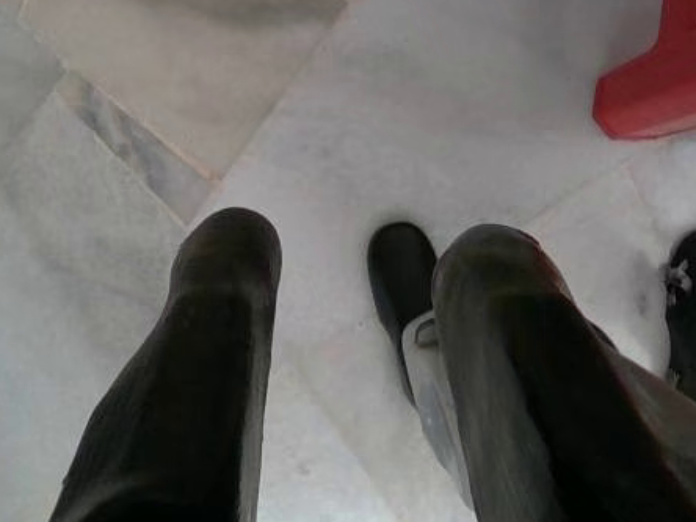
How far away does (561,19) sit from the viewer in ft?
2.055

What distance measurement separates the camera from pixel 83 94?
64.4 centimetres

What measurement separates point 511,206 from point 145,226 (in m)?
0.379

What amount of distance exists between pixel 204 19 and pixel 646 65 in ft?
1.366

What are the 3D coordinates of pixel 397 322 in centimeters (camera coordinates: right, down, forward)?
(4.8, 6.1, 63.9)

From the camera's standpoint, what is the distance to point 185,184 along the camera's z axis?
65.3cm

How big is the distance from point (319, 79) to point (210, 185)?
156 mm

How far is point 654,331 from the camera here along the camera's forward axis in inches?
26.28

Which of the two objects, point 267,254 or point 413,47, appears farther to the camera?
point 413,47

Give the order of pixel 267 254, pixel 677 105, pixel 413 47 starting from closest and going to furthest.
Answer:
pixel 267 254
pixel 677 105
pixel 413 47

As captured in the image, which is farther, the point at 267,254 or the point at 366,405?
the point at 366,405

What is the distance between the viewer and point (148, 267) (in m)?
0.666

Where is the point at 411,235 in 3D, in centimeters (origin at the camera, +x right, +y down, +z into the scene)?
(6.3, -2.5, 64.2)

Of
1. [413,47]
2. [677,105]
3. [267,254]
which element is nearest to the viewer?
[267,254]

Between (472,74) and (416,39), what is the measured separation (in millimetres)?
66

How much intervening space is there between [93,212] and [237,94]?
19.8 cm

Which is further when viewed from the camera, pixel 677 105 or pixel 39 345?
pixel 39 345

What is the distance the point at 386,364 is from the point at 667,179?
0.336 meters

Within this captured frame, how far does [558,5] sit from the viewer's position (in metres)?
0.625

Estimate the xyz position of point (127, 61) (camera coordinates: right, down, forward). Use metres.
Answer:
(-0.228, -0.206, 0.638)

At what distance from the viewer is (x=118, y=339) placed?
0.677m

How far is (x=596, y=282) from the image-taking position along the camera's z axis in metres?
0.660

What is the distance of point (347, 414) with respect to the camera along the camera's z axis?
678mm
